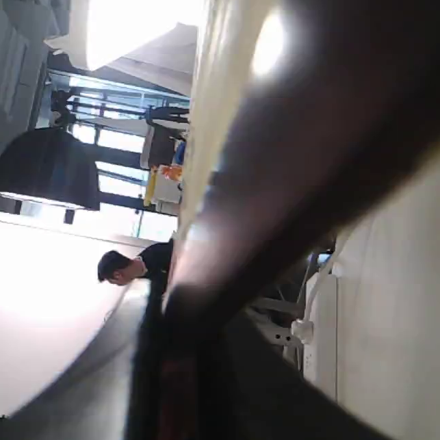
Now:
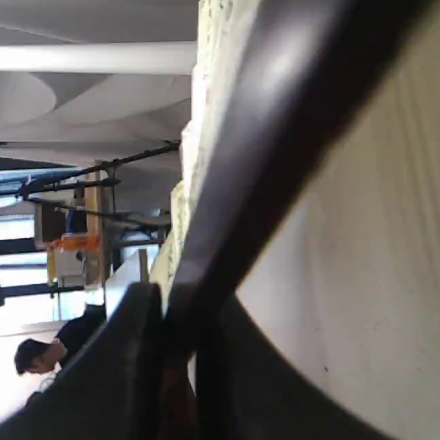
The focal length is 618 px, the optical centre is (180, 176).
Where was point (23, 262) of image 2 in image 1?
[122, 175]
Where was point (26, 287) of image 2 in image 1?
[121, 197]
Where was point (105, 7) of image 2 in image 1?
out of view
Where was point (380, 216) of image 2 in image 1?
out of view
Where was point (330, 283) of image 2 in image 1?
out of view
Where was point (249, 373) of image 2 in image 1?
on the gripper
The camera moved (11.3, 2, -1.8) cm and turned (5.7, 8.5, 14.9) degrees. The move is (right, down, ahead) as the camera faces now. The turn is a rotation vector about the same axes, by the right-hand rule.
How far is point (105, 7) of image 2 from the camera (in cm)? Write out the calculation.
Match in image 1: out of view, so can't triangulate
Depth by eye ≈ 207.9 cm
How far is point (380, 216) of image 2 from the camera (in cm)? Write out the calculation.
Match in image 1: out of view, so can't triangulate
Depth by eye ≈ 42.4 cm
